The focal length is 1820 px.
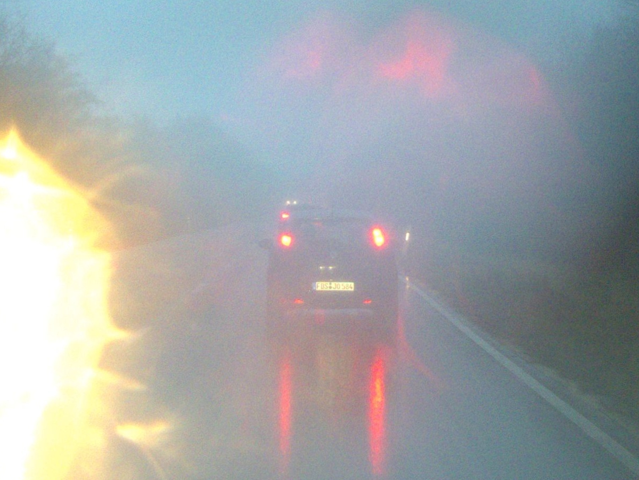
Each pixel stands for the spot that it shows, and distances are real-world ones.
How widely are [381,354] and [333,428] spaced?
105cm

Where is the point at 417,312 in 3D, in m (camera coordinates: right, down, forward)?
(1.17, 0.86, 21.87)

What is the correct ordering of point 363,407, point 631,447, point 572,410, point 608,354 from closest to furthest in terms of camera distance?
1. point 631,447
2. point 572,410
3. point 608,354
4. point 363,407

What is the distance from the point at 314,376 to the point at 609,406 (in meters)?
8.09

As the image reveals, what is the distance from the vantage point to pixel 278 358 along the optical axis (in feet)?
71.5

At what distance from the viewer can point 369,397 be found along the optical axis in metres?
22.1

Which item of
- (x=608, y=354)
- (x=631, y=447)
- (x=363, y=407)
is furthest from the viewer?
(x=363, y=407)

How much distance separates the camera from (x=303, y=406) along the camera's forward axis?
72.3 feet

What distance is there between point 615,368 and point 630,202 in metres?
24.6

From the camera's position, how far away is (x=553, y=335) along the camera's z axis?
20557 millimetres

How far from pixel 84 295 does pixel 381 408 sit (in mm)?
3930

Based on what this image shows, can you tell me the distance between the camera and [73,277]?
22.7 meters

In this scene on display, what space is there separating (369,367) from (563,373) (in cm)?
540

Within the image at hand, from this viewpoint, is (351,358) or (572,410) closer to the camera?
(572,410)

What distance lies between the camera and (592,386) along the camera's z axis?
15297 millimetres

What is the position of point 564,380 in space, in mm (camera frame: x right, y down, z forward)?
(2191, 1241, 16288)

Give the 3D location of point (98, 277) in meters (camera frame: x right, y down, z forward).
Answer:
(-2.76, 0.46, 22.80)

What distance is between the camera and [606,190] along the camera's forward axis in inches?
1611

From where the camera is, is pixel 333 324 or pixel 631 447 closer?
pixel 631 447

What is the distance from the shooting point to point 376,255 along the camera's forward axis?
22.1 meters

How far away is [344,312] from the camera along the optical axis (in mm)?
22038

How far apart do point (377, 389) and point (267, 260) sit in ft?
6.69

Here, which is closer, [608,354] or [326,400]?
[608,354]
